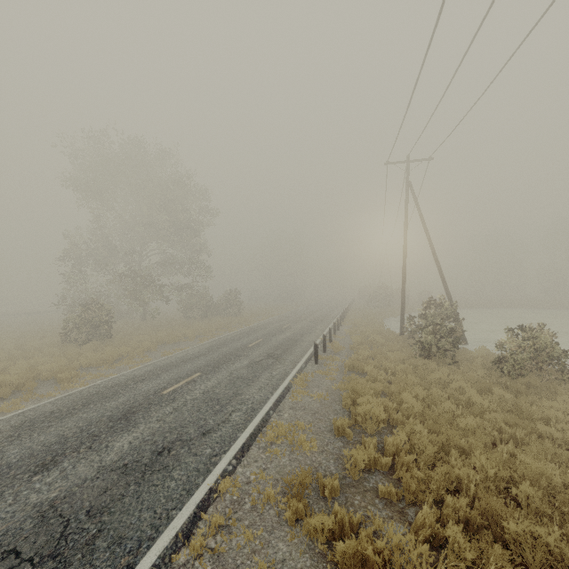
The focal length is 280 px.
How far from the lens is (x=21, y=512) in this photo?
4.52 meters

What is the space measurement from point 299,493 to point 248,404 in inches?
162

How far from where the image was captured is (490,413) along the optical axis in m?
8.01

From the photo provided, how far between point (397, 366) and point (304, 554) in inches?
359

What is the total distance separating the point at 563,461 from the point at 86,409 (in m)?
12.0

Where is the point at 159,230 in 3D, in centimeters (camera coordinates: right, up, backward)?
(-1228, 529, -2797)

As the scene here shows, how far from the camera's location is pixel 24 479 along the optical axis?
5293 millimetres

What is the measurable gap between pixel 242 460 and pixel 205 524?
1644mm

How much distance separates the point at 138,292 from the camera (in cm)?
2492

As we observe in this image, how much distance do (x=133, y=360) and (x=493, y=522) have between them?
48.6 ft

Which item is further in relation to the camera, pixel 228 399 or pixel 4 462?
pixel 228 399

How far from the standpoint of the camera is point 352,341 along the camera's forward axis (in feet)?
61.1

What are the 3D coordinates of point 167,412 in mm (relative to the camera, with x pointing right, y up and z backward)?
(-3291, -3616, -8008)

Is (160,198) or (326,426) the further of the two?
(160,198)

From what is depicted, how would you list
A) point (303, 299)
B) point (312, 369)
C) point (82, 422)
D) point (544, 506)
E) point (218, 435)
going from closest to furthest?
1. point (544, 506)
2. point (218, 435)
3. point (82, 422)
4. point (312, 369)
5. point (303, 299)

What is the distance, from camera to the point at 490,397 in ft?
26.5

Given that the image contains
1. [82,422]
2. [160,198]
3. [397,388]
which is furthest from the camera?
[160,198]

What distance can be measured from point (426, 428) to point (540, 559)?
3.31 meters

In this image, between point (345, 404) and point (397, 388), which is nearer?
point (345, 404)

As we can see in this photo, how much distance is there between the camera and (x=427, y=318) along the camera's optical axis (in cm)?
1539

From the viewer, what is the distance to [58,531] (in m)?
4.19
